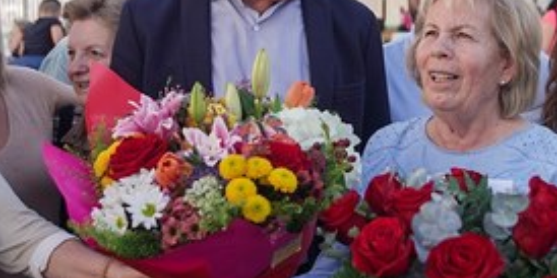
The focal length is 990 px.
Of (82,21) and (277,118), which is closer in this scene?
(277,118)

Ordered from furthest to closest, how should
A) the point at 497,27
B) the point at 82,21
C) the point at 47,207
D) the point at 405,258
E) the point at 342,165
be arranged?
the point at 82,21
the point at 47,207
the point at 497,27
the point at 342,165
the point at 405,258

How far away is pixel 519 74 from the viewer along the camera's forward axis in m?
2.81

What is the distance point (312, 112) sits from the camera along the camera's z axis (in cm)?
233

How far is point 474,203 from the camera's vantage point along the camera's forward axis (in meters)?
2.04

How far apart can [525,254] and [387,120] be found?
4.92 ft

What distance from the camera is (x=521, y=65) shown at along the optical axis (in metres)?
2.81

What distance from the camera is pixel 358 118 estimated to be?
325 cm

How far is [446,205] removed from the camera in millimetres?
1999

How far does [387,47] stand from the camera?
427 centimetres

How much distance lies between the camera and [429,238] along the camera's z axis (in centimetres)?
195

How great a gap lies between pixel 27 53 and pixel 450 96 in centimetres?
526

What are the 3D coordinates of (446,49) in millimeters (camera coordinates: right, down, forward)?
(474, -253, 2767)

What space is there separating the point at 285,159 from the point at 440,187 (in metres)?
0.34

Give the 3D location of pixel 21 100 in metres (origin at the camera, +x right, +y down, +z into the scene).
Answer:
(-0.91, -0.14, 3.61)

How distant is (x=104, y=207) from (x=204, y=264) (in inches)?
9.7

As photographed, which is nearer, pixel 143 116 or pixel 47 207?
pixel 143 116

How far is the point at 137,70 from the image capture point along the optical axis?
10.7 ft

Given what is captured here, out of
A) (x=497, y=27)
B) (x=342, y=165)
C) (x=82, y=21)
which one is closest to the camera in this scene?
(x=342, y=165)

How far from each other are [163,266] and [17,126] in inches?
57.9

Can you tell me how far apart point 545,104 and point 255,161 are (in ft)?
6.27

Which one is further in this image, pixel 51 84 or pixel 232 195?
pixel 51 84

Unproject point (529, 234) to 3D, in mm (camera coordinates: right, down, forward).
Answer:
(498, 191, 1940)
